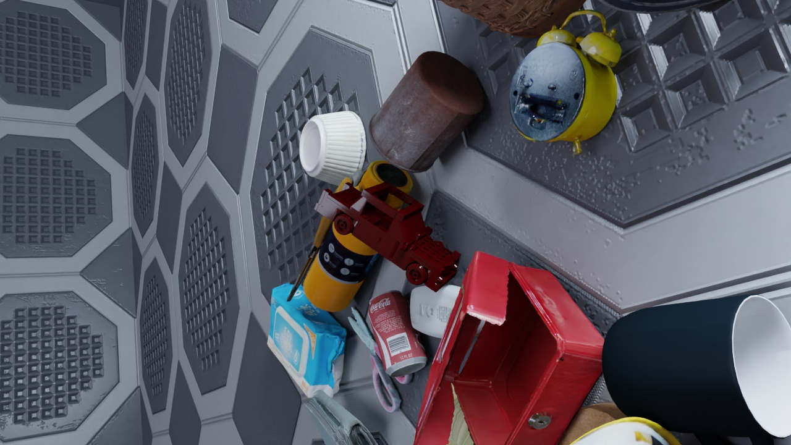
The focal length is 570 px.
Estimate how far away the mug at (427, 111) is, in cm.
63.6
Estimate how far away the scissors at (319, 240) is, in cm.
82.1
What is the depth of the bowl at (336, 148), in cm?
84.6
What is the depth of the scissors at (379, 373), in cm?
78.8
